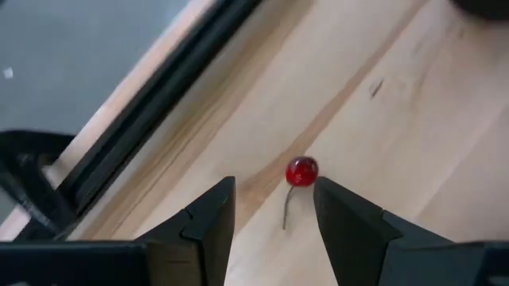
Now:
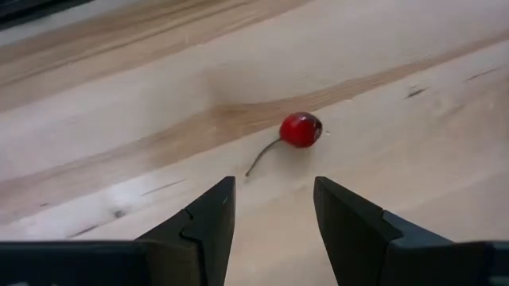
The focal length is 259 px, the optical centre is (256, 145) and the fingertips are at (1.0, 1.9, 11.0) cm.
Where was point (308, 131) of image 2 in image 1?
[306, 169]
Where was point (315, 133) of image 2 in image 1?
[313, 168]
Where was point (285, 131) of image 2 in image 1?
[291, 178]
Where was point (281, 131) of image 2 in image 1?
[288, 180]
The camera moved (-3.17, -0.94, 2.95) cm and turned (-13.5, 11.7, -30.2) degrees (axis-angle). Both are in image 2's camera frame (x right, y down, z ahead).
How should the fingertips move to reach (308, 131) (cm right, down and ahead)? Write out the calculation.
Same point in image 1: (306, 169)
Lens distortion: small
With the camera's turn undone = (306, 169) rotated by (13.5, -11.7, 30.2) degrees = (252, 118)
Disparity in x = 252 - 308 = -56 px
Pixels from centre = 252 - 256 = -4 px
Depth = (focal length * move right - pixels from centre * move ahead) / disparity = (259 * (-3.17) - (-4) * 2.95) / (-56) = (-821.03 - (-11.8)) / (-56) = -809.23 / (-56) = 14.5 cm
Right of the camera = (x - centre x) * depth / focal length = (308 - 256) * 14.5 / 259 = 2.9 cm
Down from the camera = (y - centre y) * depth / focal length = (131 - 145) * 14.5 / 259 = -0.8 cm
From the fingertips = (right, down, depth) - fingertips = (2.9, -0.8, 14.5) - (1.0, 1.9, 11.0) = (1.9, -2.7, 3.5) cm
Between the fingers? no
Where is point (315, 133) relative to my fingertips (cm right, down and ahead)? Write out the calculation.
Same point in image 1: (313, 168)
Lens distortion: small
With the camera's turn undone = (313, 168) rotated by (13.5, -11.7, 30.2) degrees = (258, 121)
Disparity in x = 258 - 315 = -57 px
Pixels from centre = 258 - 256 = 2 px
Depth = (focal length * move right - pixels from centre * move ahead) / disparity = (259 * (-3.17) - 2 * 2.95) / (-57) = (-821.03 - 5.9) / (-57) = -826.93 / (-57) = 14.5 cm
Right of the camera = (x - centre x) * depth / focal length = (315 - 256) * 14.5 / 259 = 3.3 cm
Down from the camera = (y - centre y) * depth / focal length = (133 - 145) * 14.5 / 259 = -0.7 cm
From the fingertips = (right, down, depth) - fingertips = (3.3, -0.7, 14.5) - (1.0, 1.9, 11.0) = (2.3, -2.6, 3.5) cm
Between the fingers? no
